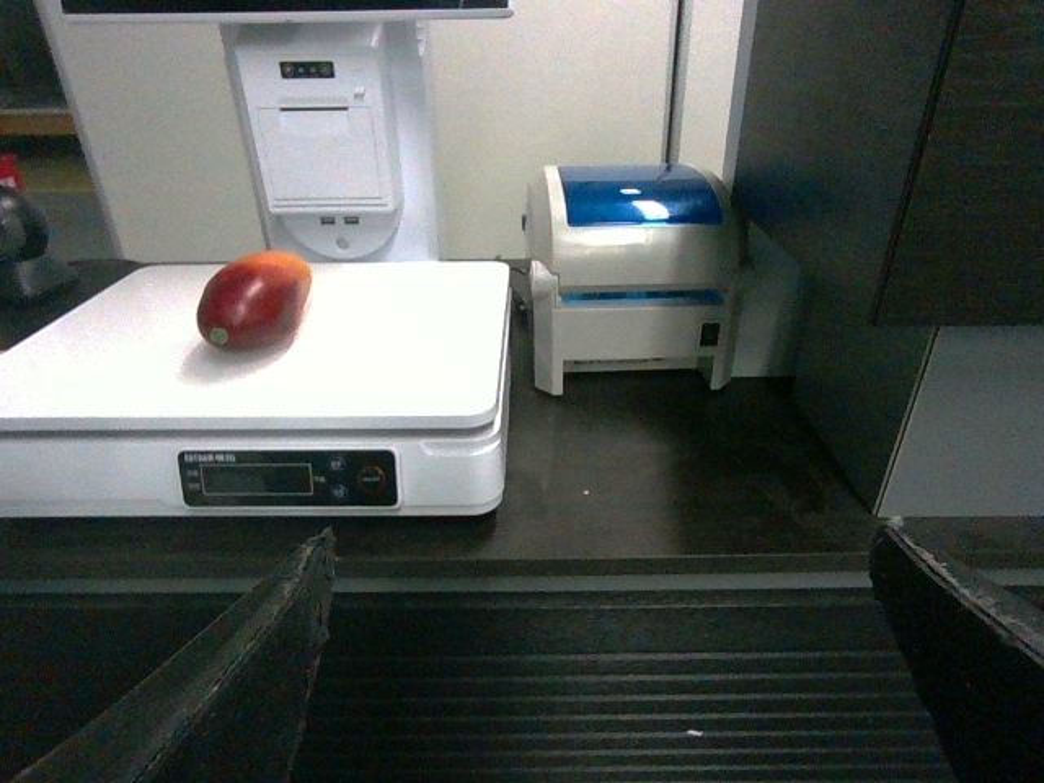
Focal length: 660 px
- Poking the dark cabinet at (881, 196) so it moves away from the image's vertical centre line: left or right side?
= left
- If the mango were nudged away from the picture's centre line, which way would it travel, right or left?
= left
